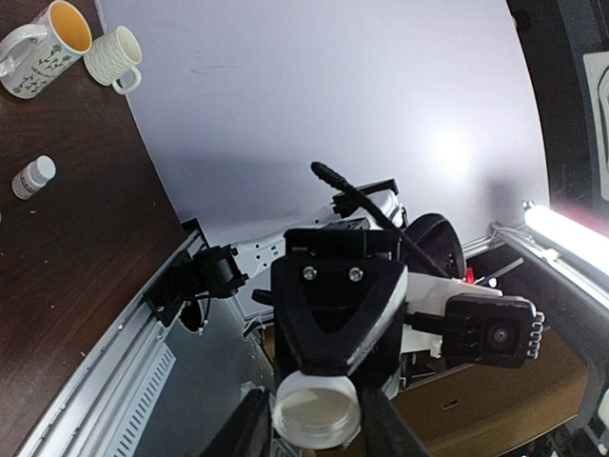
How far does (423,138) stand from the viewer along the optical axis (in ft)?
2.282

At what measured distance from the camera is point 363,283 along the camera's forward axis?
0.143 m

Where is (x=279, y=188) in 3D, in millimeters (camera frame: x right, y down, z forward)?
(-78, -115, 727)

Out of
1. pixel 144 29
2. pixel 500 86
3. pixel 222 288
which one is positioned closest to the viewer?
pixel 222 288

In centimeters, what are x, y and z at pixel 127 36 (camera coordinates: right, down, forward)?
(-37.2, -40.3, 48.1)

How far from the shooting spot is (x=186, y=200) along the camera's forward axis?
2.386ft

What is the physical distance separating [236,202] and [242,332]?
33.2 centimetres

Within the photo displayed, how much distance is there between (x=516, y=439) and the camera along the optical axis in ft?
6.075

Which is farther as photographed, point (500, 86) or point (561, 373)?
point (561, 373)

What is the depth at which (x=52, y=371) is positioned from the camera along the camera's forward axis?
25.0cm

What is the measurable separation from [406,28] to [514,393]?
8.537ft

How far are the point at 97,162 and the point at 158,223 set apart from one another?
18.3 cm

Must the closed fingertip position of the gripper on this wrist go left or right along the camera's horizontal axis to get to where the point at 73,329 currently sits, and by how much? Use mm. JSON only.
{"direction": "left", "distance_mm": 292}

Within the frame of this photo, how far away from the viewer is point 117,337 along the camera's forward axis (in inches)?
14.78

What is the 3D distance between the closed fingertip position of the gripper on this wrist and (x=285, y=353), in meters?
0.069

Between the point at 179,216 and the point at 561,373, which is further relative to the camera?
the point at 561,373

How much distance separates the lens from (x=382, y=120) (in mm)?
682

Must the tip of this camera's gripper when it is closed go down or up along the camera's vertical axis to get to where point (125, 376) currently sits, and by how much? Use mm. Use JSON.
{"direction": "down", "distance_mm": 135}

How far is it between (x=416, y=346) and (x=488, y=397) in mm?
2637

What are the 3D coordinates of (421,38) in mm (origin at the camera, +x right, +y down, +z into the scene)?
(249, -460, 615)

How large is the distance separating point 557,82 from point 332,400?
2409 mm

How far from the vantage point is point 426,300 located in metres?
0.164

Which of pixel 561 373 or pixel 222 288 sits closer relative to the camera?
pixel 222 288

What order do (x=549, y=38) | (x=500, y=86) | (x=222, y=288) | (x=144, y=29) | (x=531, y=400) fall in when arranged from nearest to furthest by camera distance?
1. (x=222, y=288)
2. (x=144, y=29)
3. (x=500, y=86)
4. (x=549, y=38)
5. (x=531, y=400)

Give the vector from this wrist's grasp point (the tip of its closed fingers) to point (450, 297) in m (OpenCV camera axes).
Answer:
(0.072, -0.021, 0.065)

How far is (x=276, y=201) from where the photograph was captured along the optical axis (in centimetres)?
73.8

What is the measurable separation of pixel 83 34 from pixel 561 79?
237.8 centimetres
